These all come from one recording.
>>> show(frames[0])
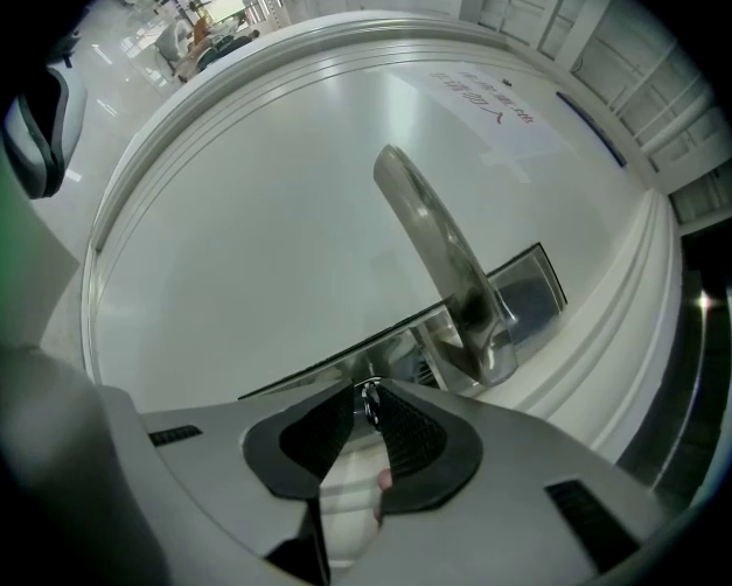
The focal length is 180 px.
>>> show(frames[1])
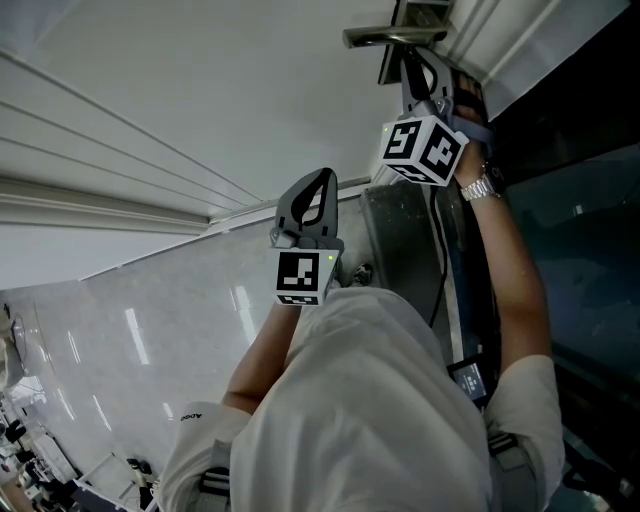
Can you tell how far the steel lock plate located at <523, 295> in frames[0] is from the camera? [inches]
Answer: Its depth is about 5 inches.
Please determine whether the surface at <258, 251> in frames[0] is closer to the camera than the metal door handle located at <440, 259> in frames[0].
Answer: Nope.
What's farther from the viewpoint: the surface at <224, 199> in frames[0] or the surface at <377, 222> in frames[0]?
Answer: The surface at <224, 199> in frames[0], it's more distant.
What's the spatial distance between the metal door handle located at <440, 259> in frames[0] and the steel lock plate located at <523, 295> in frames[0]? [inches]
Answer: Best guess: 4 inches.
